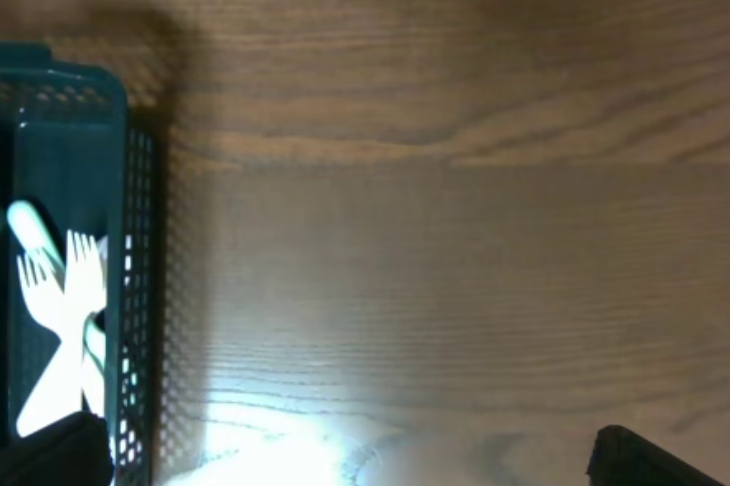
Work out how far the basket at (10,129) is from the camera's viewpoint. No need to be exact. Estimated at 356 millimetres.
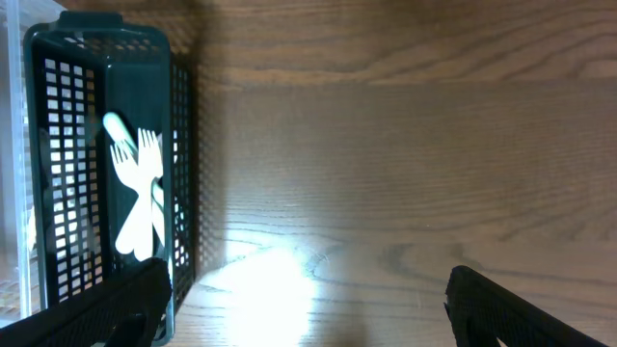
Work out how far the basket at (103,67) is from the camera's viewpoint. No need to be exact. Estimated at 344 millimetres.
